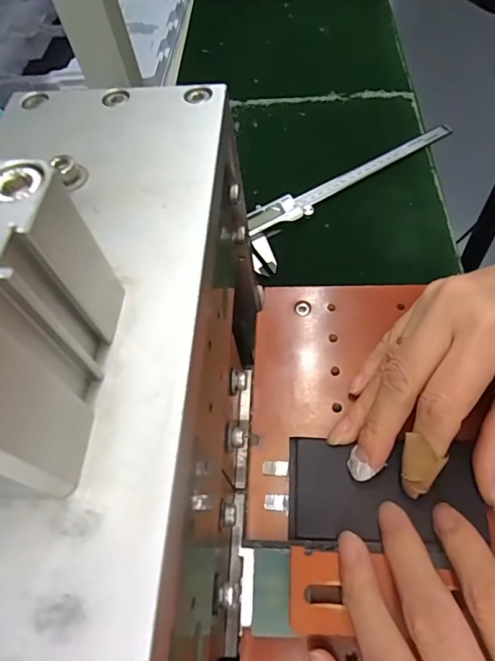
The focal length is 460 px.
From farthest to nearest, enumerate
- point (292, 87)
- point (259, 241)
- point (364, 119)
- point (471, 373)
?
point (292, 87) > point (364, 119) > point (259, 241) > point (471, 373)

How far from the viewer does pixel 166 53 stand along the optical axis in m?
0.570

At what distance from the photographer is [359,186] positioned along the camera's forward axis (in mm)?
455

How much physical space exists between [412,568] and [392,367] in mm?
76

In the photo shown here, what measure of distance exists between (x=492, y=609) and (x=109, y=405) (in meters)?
0.149

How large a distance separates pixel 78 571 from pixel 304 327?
19.0 cm

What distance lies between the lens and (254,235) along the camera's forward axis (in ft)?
1.407

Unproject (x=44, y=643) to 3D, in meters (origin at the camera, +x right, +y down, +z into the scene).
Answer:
(-0.034, 0.052, 0.085)

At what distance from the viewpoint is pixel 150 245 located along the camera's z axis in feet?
0.419

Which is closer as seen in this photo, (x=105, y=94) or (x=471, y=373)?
(x=105, y=94)

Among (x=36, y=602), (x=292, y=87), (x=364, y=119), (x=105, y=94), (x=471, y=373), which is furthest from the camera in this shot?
(x=292, y=87)

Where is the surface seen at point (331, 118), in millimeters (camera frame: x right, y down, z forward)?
(102, -255, 525)

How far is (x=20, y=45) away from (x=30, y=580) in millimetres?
721

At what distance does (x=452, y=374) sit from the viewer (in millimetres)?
186

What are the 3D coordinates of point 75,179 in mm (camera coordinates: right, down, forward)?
(-52, -47, 142)

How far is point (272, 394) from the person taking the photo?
245 mm

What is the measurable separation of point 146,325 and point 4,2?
82.9cm

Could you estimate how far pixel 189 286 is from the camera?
118 mm

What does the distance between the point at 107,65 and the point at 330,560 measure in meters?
0.419

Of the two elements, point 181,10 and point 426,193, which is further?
point 181,10

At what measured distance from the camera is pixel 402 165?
1.529 feet

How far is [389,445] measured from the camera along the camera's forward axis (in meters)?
0.203

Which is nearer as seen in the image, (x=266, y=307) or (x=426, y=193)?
(x=266, y=307)
